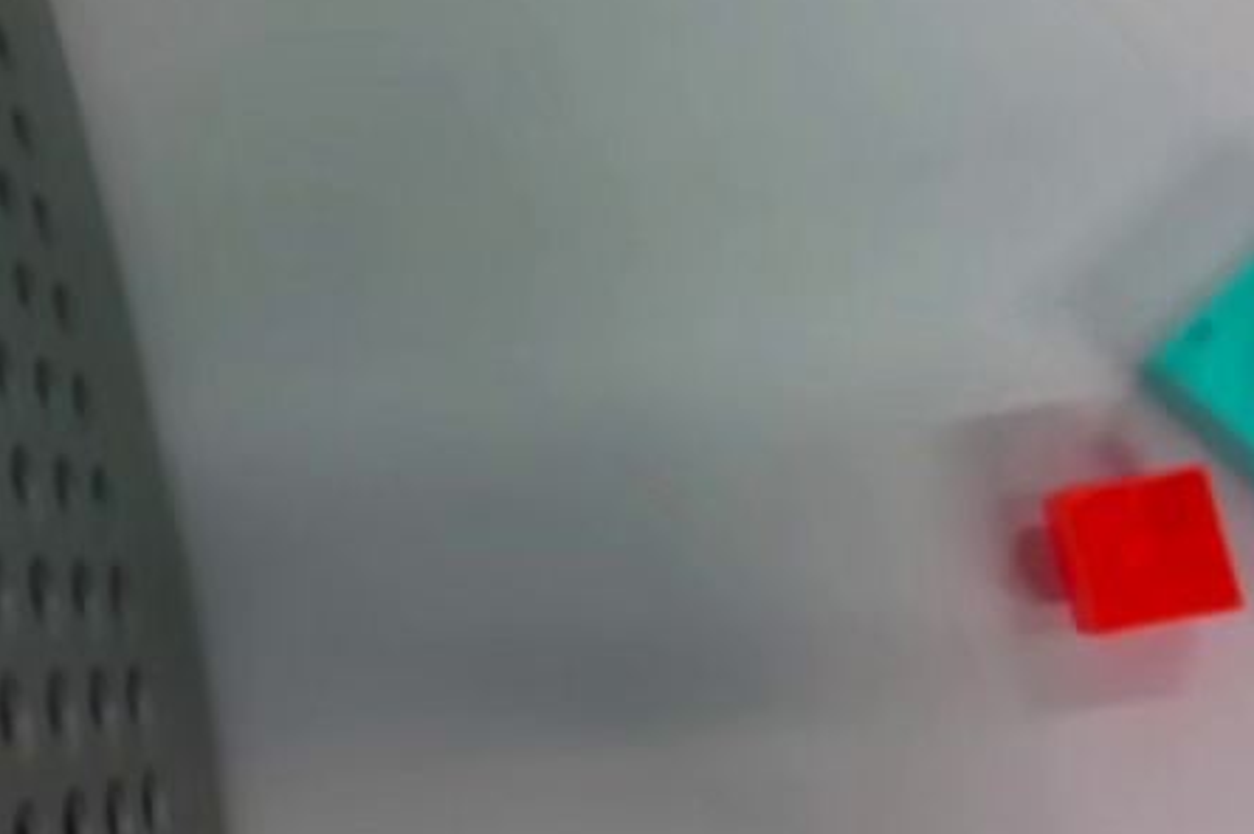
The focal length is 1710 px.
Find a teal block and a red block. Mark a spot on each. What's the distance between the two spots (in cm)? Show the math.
Teal block: pixel (1249, 376), depth ≈ 18.7 cm
Red block: pixel (1137, 545), depth ≈ 18.3 cm
Offset across the image ≈ 2.2 cm
Depth offset = 18.7 − 18.3 = 0.4 cm
Total distance = √(offset across the image² + depth offset²) = √(2.2² + 0.4²) = 2.2 cm
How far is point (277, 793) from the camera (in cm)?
20.0
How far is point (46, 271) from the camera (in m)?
0.178
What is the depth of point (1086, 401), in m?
0.197
